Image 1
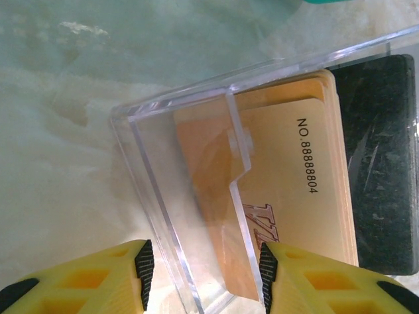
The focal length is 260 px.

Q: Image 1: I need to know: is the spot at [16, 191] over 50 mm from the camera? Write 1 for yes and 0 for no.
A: 1
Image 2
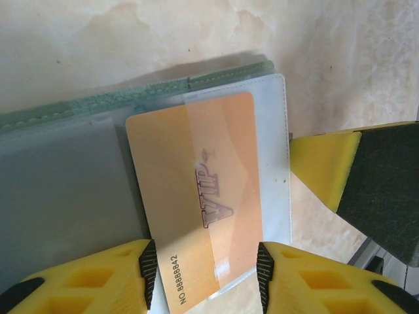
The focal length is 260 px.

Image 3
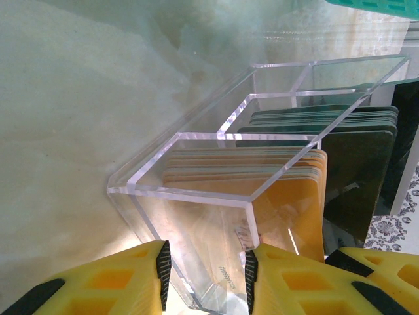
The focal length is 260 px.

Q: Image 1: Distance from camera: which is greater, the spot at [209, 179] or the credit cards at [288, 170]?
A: The spot at [209, 179].
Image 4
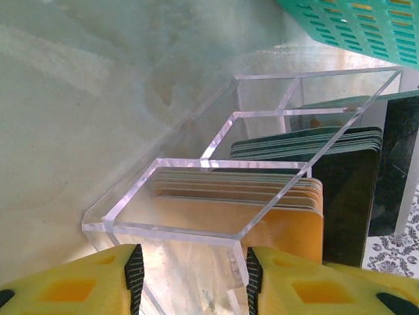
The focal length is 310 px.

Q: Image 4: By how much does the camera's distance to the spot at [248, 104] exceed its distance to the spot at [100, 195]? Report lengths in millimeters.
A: About 58 mm.
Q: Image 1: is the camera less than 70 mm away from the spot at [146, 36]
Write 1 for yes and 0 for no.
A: 0
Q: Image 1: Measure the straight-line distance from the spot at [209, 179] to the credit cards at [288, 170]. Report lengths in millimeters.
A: About 33 mm.
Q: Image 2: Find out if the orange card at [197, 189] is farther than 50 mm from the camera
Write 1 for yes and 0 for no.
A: 1
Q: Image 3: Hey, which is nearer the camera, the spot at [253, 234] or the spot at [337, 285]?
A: The spot at [337, 285].
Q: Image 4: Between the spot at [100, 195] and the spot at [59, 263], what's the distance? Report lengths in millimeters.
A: About 23 mm.
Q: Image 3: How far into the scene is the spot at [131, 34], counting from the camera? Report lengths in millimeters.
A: About 80 mm.
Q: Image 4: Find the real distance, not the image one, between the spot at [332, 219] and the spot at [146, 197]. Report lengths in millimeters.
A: About 70 mm.
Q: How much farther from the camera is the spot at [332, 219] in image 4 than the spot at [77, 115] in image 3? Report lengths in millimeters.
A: 43 mm.
